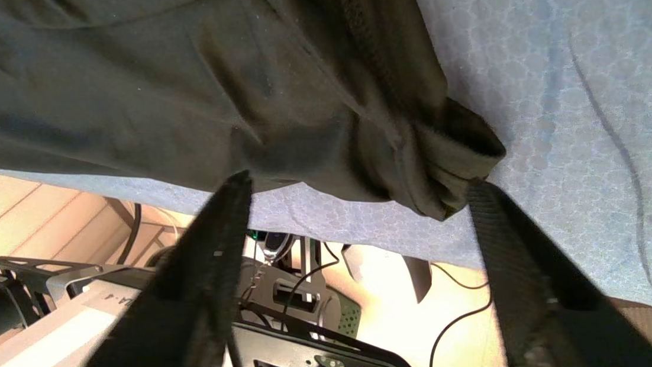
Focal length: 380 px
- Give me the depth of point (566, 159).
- Looks like 4.4 inches.
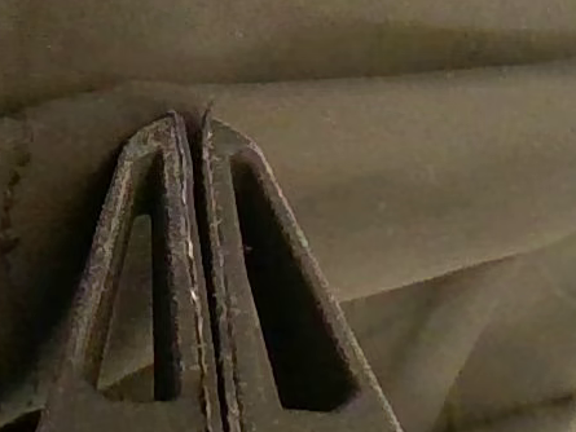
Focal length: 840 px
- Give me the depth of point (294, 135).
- Looks like 5.9 inches.
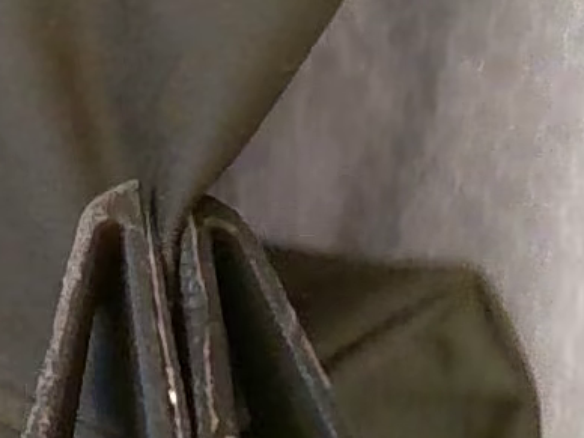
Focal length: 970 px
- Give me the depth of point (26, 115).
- Looks like 6.4 inches.
